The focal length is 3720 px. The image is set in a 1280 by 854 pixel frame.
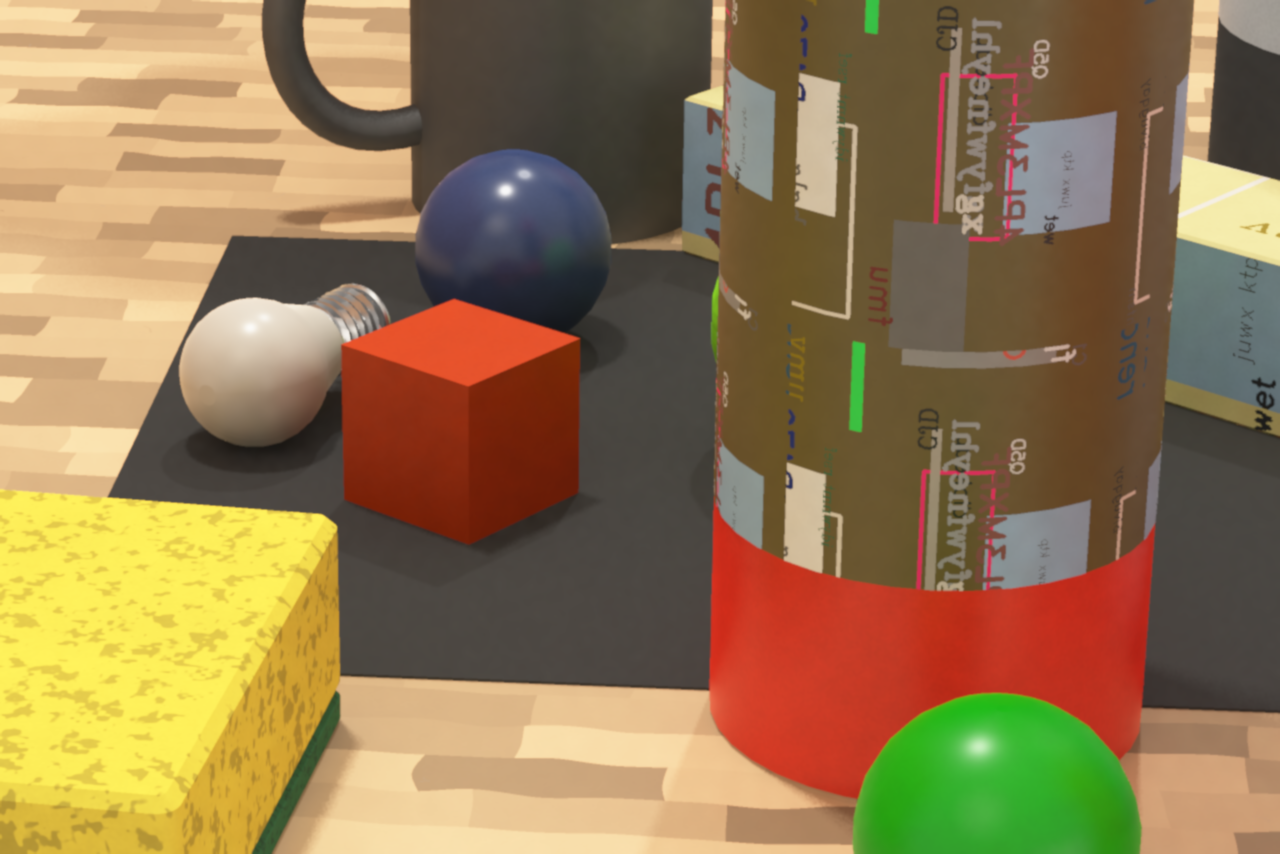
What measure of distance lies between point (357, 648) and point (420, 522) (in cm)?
5.4

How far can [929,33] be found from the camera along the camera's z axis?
0.570 meters

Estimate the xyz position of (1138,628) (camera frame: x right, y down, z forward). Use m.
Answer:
(0.085, 0.034, 0.632)

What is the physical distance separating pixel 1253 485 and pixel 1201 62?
0.960 ft

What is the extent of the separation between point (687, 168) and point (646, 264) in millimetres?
24

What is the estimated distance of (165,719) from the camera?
0.563 metres

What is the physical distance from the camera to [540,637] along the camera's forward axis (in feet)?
2.225

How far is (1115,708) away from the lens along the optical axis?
63.0cm

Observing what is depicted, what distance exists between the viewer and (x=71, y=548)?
0.619m

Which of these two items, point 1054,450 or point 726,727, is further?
point 726,727

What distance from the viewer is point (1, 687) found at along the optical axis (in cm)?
57.2

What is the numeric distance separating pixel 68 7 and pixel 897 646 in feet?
1.668

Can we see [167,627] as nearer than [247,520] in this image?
Yes

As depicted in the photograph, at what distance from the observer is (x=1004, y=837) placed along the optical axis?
1.790 feet

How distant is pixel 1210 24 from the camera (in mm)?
1050

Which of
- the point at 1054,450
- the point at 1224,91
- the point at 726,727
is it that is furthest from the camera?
the point at 1224,91

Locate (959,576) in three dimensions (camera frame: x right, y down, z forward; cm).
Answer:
(5.2, 2.4, 60.4)
